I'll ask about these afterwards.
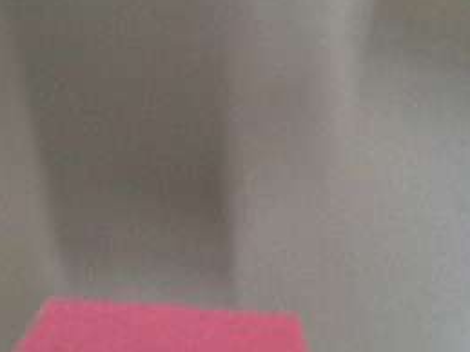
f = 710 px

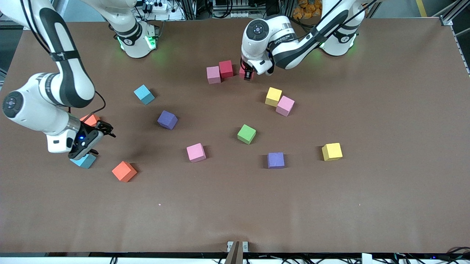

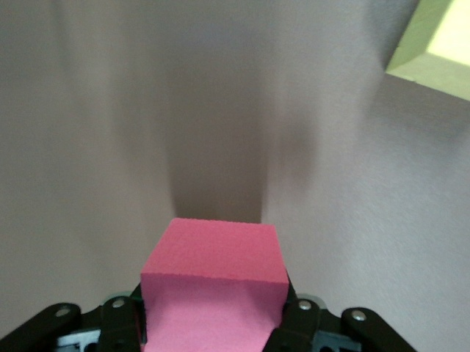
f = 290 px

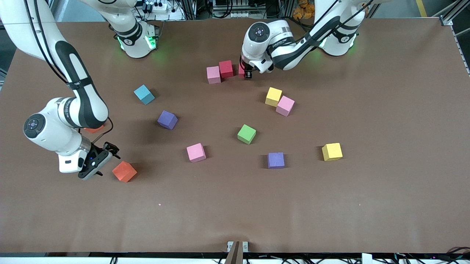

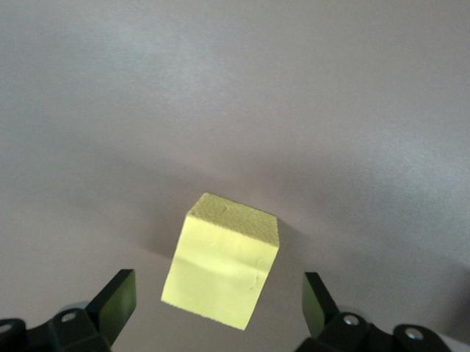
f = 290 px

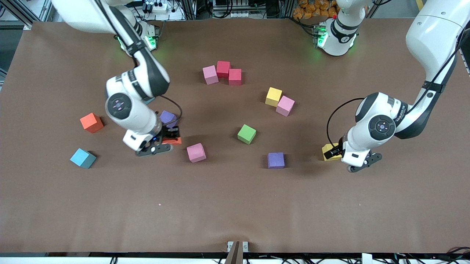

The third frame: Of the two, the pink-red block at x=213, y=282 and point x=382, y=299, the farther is point x=382, y=299.
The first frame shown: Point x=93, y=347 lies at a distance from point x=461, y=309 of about 150 mm.
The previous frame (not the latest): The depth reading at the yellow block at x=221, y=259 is 175 mm.
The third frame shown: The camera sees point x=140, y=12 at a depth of 196 mm.
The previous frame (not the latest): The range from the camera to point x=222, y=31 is 203 mm.
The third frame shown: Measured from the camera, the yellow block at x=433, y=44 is 109 mm away.
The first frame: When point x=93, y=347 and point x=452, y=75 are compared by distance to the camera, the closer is point x=93, y=347.
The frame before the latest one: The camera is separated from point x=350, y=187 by 218 mm.
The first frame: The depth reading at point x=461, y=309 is 246 mm.
